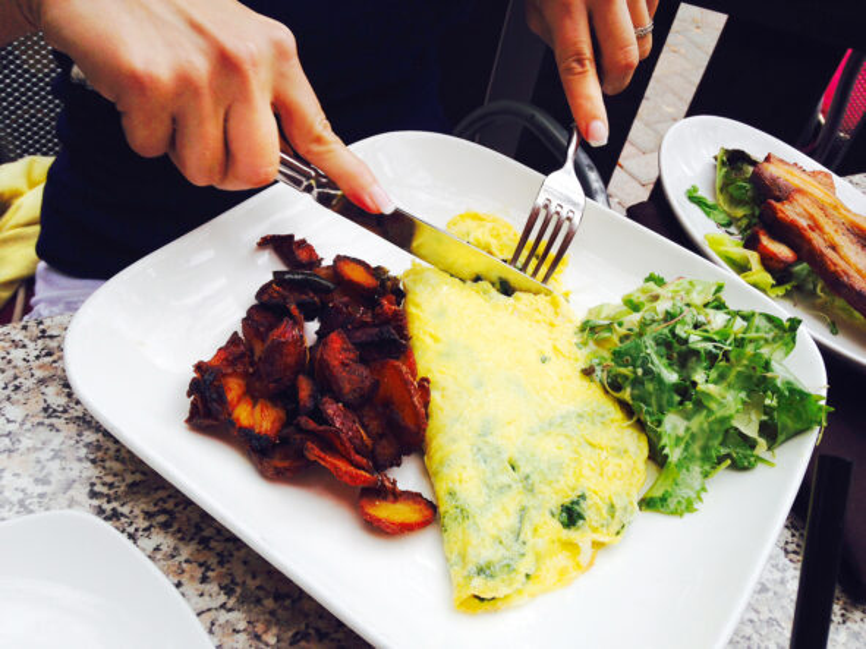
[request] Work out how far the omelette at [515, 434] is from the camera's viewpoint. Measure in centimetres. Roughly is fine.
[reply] 35cm
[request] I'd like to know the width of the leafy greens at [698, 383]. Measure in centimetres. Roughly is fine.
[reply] 10cm
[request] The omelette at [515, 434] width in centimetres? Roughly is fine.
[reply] 8cm
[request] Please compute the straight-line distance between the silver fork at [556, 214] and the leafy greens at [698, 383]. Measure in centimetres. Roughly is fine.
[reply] 11cm
